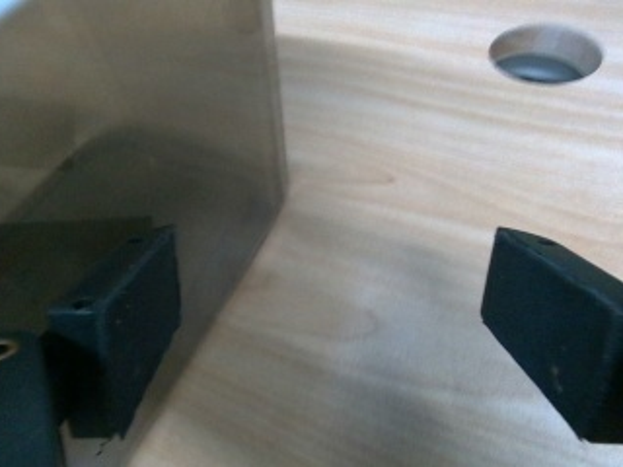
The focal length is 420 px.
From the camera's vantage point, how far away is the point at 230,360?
14.4 cm

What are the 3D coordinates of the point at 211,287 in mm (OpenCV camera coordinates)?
(-37, 20, 156)

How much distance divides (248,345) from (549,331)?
0.315 feet

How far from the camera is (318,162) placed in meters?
0.192

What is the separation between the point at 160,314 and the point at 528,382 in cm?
10.9

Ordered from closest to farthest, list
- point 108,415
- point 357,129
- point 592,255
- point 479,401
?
point 108,415 → point 479,401 → point 592,255 → point 357,129

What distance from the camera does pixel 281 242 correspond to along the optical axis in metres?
0.169

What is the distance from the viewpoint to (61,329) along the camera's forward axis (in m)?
0.062

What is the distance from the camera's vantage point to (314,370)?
139 millimetres

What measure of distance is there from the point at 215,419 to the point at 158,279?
73 mm

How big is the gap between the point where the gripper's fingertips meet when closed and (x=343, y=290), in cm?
4.4

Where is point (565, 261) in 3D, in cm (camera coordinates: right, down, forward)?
(4.8, 0.5, 8.2)

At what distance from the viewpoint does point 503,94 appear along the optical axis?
20.2 centimetres

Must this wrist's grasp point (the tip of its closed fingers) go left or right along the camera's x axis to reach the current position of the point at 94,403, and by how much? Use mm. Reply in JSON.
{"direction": "left", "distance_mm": 37}

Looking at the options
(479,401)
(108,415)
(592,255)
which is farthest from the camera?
(592,255)

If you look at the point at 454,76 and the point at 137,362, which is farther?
the point at 454,76

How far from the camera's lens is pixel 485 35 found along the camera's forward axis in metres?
0.228

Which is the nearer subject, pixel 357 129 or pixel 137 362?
pixel 137 362

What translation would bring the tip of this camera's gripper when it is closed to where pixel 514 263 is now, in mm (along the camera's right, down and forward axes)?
(40, 0, -22)

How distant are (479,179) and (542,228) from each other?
1.19 inches

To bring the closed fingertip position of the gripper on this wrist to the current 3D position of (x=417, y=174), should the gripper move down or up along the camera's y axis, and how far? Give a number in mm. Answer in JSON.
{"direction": "up", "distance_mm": 31}

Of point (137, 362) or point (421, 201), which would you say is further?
point (421, 201)

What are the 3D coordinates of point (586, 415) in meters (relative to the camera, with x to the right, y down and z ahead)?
(0.045, 0.030, 0.071)

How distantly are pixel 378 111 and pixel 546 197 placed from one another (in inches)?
3.26

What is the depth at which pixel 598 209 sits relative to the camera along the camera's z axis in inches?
6.31

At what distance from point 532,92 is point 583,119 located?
25 mm

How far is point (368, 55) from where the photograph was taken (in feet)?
0.764
